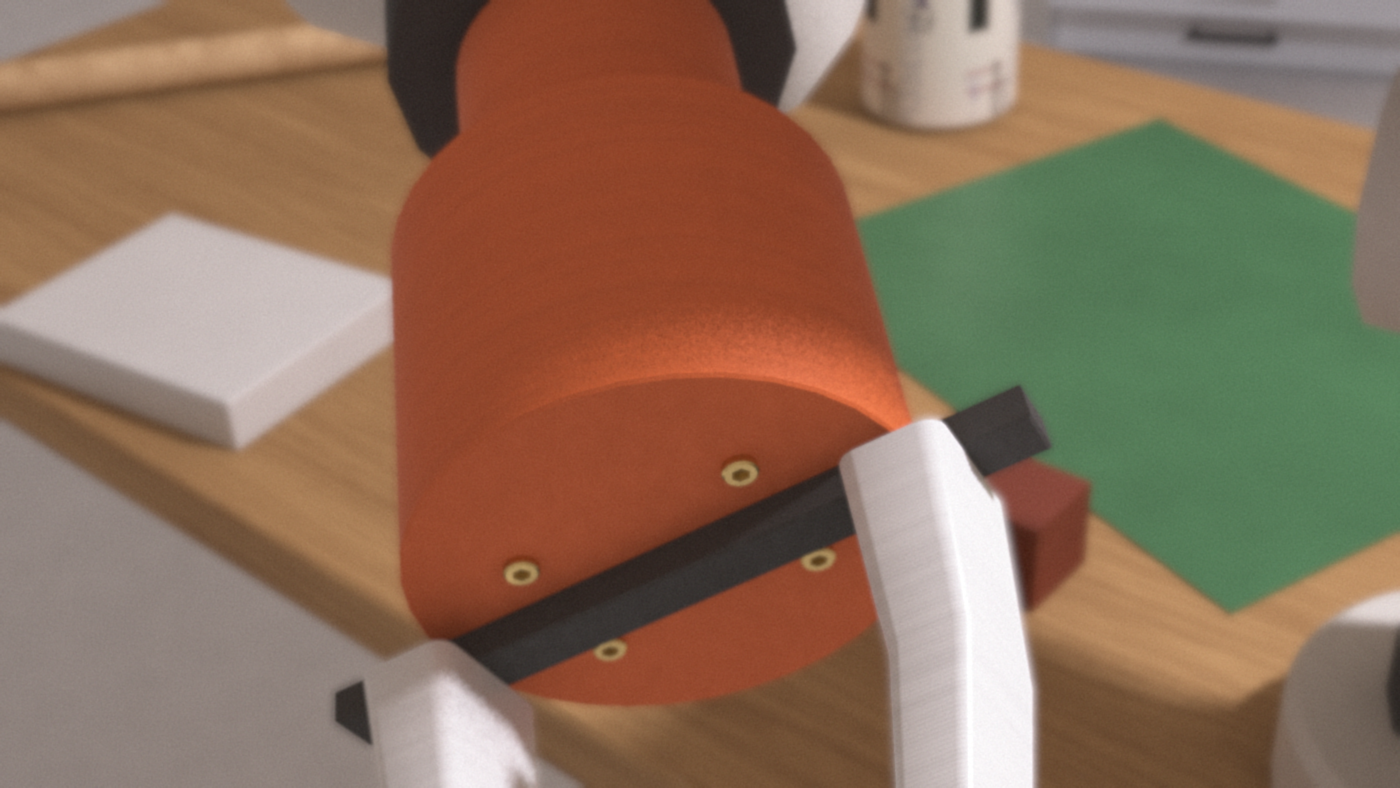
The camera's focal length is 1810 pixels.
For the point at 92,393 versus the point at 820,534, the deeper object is the point at 92,393.
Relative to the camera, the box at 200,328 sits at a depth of 28.4 inches.
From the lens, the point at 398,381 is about 10.2 inches away.
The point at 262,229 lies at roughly 33.0 inches from the camera.
